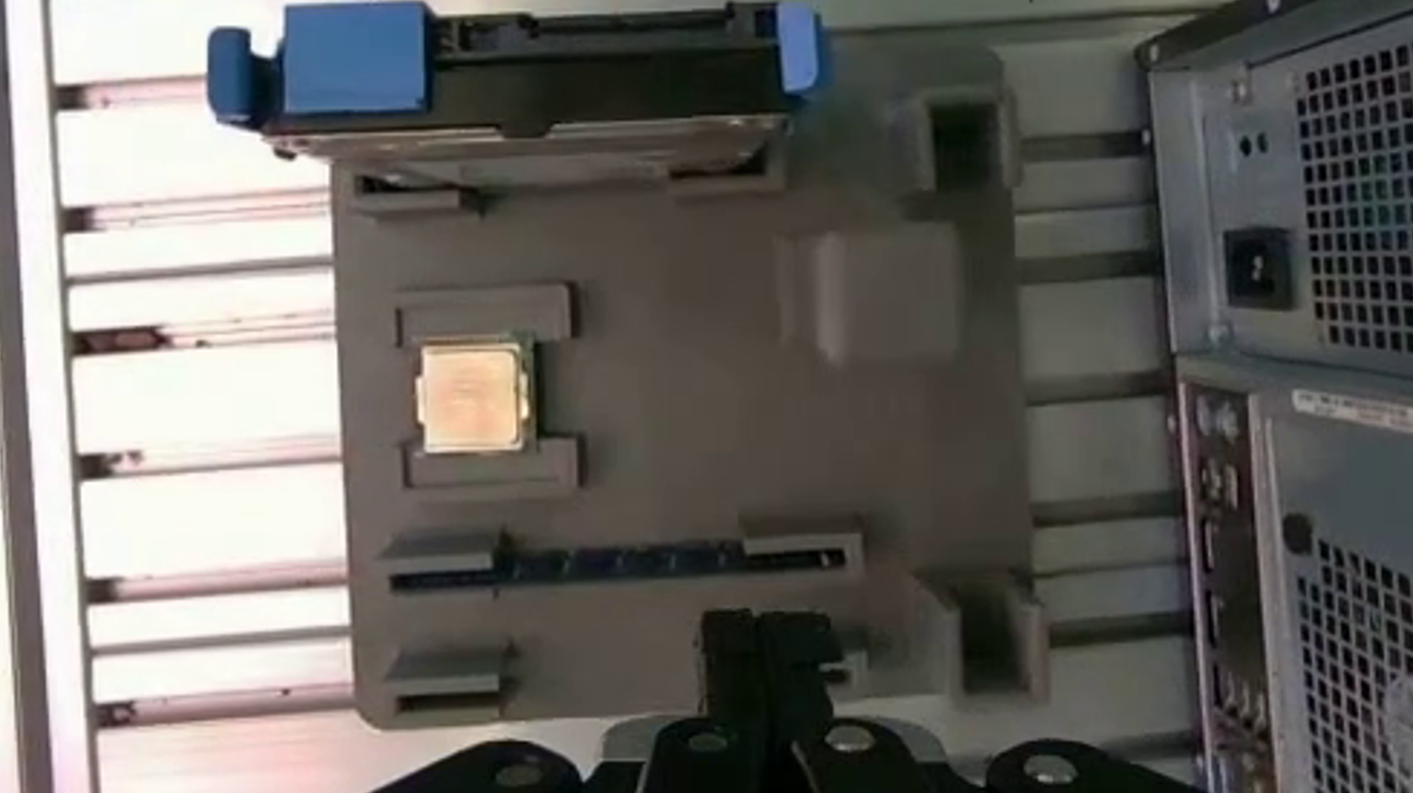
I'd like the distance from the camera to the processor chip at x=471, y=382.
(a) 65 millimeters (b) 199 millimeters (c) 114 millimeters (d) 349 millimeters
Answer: (d)
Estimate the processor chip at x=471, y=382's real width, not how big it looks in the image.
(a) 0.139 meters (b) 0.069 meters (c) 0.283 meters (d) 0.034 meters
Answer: (d)
